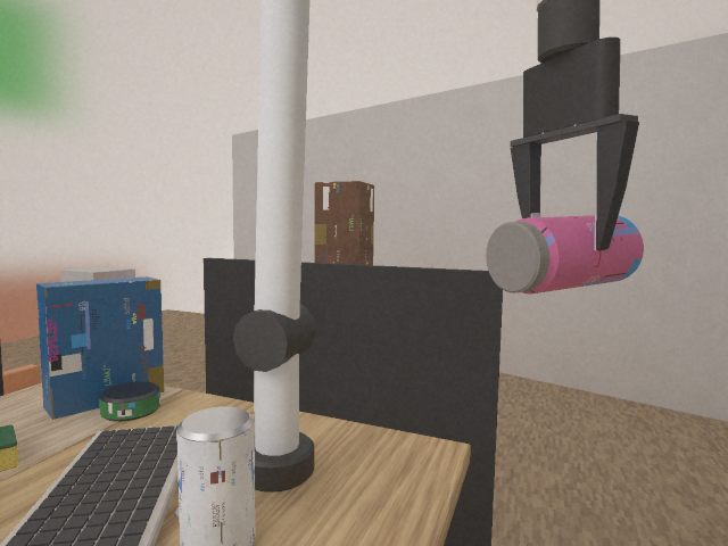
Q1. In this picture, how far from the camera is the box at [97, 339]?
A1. 0.696 m.

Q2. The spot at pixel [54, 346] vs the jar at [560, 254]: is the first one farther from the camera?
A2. Yes.

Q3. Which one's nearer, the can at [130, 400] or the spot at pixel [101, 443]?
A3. The spot at pixel [101, 443].

